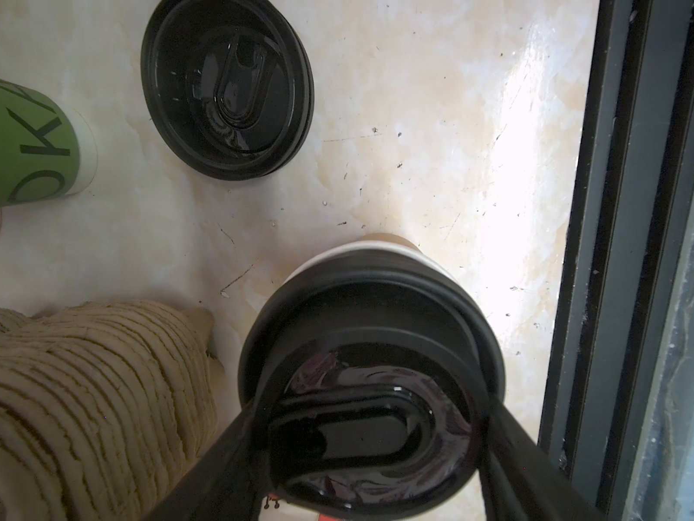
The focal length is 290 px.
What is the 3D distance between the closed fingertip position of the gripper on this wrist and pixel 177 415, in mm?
124

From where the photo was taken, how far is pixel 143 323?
169 millimetres

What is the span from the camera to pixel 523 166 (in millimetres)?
172

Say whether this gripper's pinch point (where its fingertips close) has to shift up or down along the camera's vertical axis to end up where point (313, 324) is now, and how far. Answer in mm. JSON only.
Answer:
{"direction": "up", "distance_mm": 31}

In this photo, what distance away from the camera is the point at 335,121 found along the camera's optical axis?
18.4cm

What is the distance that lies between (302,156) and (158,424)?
0.16 meters

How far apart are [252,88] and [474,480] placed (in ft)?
0.64

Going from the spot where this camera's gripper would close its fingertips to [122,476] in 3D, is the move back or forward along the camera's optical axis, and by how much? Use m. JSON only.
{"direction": "forward", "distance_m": 0.039}

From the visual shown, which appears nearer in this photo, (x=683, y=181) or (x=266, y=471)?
(x=266, y=471)

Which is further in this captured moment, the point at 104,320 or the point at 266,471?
the point at 104,320

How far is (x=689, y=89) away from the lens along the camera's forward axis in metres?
0.15

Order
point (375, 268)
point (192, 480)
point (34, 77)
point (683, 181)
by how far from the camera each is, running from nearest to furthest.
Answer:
point (192, 480)
point (375, 268)
point (683, 181)
point (34, 77)

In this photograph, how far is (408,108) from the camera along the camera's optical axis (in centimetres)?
17.5

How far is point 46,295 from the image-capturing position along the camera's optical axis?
0.25 meters

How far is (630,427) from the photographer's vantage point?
197mm

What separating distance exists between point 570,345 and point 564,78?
0.16 metres

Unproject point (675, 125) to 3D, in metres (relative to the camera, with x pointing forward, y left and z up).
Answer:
(0.153, -0.190, 0.073)

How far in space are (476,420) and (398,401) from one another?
2.1 cm

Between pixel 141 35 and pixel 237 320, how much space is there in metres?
0.19

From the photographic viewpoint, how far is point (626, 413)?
7.72 inches

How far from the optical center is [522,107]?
0.540 feet

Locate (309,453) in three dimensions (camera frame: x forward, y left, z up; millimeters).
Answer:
(86, 10, -51)

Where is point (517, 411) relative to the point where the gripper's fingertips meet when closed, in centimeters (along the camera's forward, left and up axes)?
(11.3, -11.9, -5.7)

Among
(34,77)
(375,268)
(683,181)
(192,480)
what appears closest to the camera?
(192,480)

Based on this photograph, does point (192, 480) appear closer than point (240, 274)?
Yes

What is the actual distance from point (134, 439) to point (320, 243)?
133 millimetres

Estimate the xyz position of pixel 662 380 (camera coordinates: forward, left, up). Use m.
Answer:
(0.183, -0.210, -0.075)
